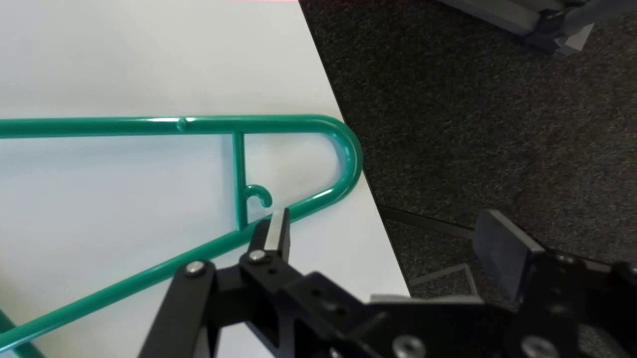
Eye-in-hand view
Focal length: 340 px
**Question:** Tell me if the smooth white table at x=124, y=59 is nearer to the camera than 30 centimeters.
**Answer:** yes

